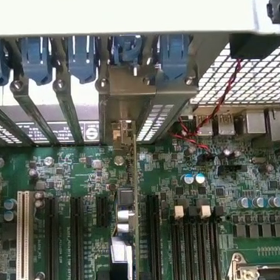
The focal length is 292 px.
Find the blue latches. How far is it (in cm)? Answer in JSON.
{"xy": [36, 58], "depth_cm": 12.3}
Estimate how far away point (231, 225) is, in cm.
23.6
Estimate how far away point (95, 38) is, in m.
0.128
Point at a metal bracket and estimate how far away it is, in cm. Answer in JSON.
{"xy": [120, 129], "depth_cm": 19.1}
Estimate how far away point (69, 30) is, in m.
0.097
